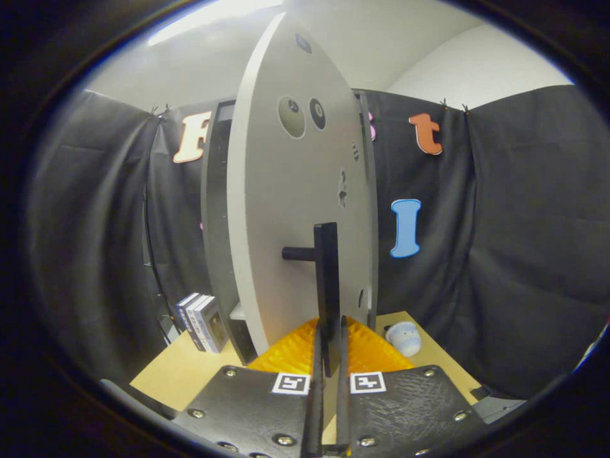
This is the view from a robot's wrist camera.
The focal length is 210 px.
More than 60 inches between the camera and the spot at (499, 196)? No
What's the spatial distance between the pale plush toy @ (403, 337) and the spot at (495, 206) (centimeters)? 86.5 centimeters or so.
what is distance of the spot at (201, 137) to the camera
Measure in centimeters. Looks like 82.3 centimeters.
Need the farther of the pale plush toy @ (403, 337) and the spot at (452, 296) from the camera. Farther: the spot at (452, 296)
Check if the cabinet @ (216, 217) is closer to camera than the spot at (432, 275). Yes
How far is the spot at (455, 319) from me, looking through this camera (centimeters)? Estimated at 94.6 centimeters.
